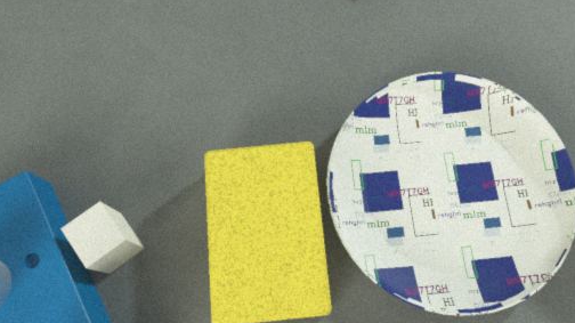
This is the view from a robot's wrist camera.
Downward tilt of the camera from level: 73 degrees
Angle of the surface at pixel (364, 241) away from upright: 66 degrees
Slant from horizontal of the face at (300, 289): 0 degrees
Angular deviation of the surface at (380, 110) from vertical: 63 degrees
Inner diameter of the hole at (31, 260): 9 millimeters
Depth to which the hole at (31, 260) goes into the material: 4 millimeters
